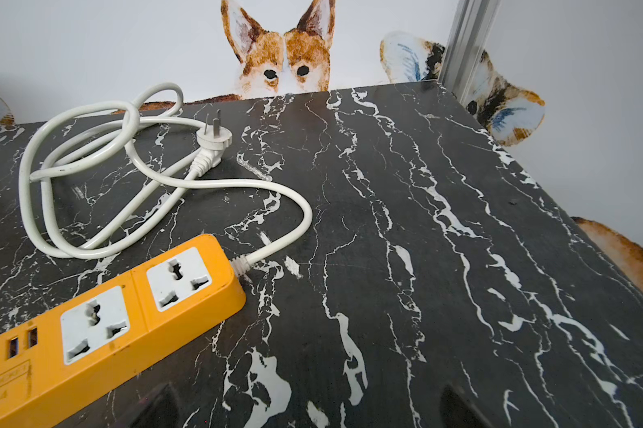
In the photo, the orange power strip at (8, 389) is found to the left of the gripper.
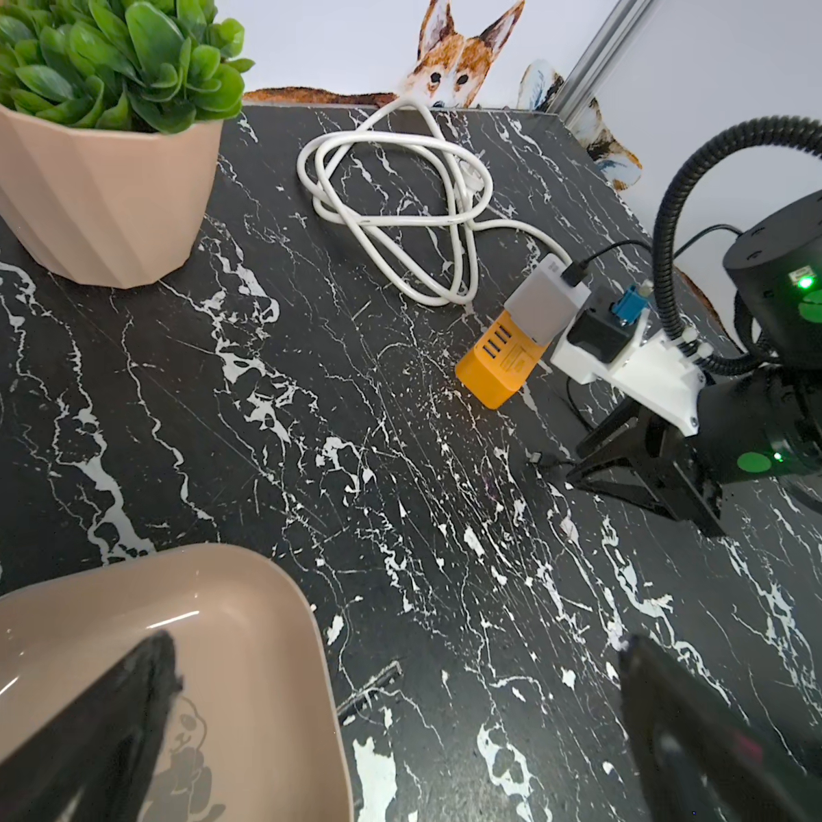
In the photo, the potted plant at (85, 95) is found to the left of the gripper.
